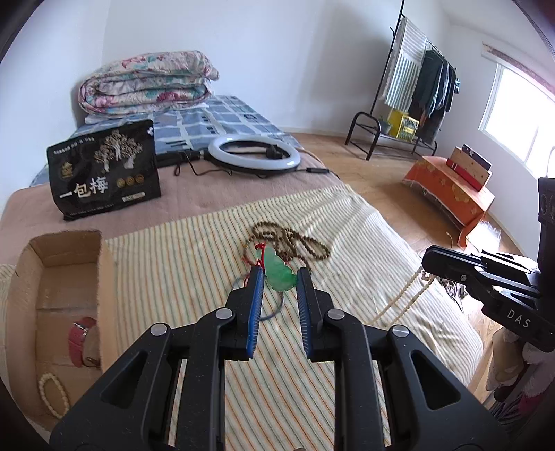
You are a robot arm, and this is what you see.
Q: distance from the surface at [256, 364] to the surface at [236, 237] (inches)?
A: Around 7.7 in
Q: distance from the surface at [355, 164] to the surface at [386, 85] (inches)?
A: Around 32.6 in
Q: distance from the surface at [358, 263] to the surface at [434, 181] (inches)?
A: Around 56.1 in
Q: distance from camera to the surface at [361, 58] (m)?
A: Around 1.529 m
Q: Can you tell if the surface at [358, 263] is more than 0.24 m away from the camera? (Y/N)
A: Y
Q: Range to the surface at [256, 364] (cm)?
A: Around 19.8 cm
